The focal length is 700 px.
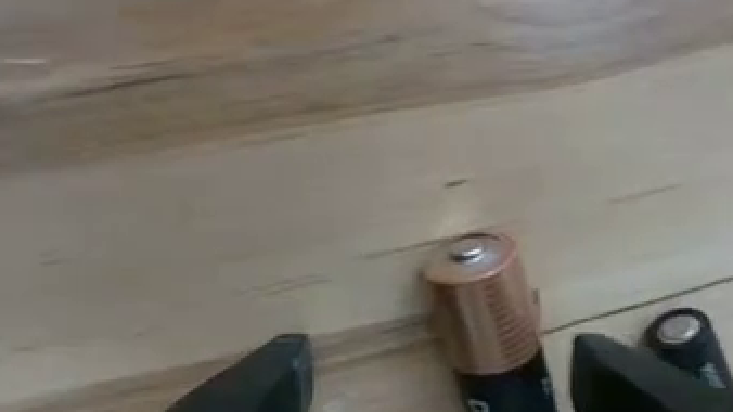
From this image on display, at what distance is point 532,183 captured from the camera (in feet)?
0.337

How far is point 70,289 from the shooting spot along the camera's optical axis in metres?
0.095

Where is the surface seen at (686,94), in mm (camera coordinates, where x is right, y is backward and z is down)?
(47, -103, -16)

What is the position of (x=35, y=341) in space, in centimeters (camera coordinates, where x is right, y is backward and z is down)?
(-4.6, -9.7, 1.9)

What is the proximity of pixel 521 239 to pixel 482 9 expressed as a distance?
0.034 metres

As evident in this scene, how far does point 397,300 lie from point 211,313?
0.027 metres

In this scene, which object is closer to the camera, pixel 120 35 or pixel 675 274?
pixel 120 35

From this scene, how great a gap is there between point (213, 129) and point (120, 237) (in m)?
0.019

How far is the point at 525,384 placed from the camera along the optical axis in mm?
106

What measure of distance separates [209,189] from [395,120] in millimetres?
27

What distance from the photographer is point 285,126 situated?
93 millimetres

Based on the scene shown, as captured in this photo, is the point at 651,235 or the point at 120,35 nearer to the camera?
the point at 120,35

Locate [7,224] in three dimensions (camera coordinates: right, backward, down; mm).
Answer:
(-46, -91, 2)

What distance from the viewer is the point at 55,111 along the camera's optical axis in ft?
0.287

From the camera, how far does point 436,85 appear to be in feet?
0.313

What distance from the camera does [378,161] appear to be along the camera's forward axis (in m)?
0.097

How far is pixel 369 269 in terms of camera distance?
10.3 cm

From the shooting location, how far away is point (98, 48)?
0.086 meters

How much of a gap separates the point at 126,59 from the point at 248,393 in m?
0.043

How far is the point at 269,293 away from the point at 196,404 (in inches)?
1.02
